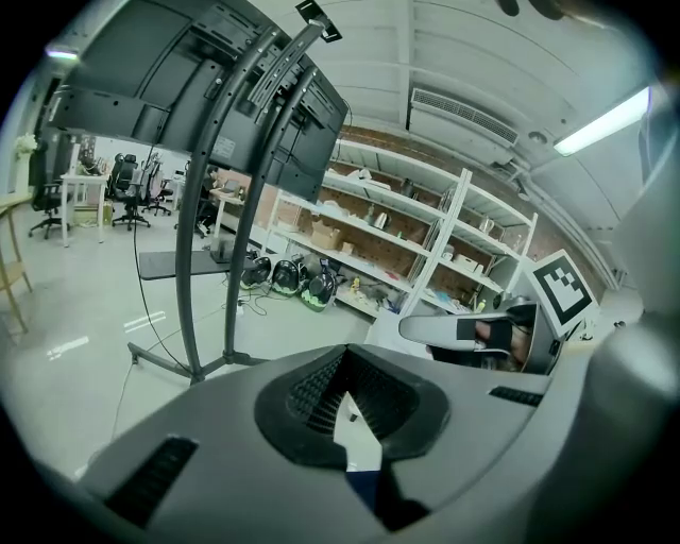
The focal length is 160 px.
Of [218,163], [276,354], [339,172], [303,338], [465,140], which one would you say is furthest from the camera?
[339,172]

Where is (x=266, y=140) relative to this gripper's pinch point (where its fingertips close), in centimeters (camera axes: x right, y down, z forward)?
(-27.9, -50.2, 33.3)

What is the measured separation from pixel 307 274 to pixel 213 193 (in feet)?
7.025

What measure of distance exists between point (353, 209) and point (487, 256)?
82.22 inches

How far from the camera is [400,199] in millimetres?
1519

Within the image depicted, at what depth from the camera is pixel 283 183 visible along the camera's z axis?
63.6 centimetres

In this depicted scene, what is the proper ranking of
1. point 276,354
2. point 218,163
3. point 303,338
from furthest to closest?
1. point 303,338
2. point 276,354
3. point 218,163

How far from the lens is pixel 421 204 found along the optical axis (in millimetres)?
1476

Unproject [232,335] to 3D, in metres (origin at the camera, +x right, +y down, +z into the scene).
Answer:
(-0.547, 0.328, 0.666)

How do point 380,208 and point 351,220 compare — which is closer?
point 351,220

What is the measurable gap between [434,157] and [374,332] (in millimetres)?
2449

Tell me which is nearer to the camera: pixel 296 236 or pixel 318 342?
pixel 318 342

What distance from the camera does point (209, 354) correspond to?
0.732 metres

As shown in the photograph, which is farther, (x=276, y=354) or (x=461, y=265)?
(x=461, y=265)

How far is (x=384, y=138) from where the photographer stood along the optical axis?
6.602ft

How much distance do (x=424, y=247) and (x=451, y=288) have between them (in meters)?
0.740

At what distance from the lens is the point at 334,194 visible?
234.7cm

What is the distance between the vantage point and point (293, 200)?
1.838m

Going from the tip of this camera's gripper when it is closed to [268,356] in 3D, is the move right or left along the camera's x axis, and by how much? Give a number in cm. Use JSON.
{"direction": "left", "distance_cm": 50.5}

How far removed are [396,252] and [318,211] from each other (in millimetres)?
1231

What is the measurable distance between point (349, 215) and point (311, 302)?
1.091 meters

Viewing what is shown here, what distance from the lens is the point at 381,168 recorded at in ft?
6.439

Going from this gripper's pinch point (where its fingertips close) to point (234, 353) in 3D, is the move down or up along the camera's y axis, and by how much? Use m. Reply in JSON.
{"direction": "down", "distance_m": 0.400}

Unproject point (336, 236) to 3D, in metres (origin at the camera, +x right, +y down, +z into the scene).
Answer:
(-0.085, -0.384, 1.882)

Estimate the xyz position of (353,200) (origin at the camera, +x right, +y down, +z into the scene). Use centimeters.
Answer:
(14.6, -102.1, 228.5)

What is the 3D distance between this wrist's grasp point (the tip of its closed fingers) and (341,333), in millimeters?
1500

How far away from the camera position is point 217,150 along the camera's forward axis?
0.361m
